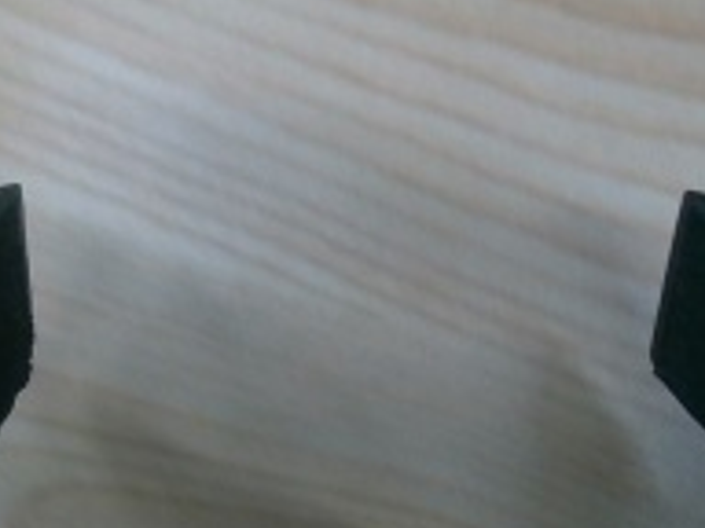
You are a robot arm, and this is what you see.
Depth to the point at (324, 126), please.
Approximately 5.2 in.

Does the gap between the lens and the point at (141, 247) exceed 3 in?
Yep.

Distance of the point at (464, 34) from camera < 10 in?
Yep.

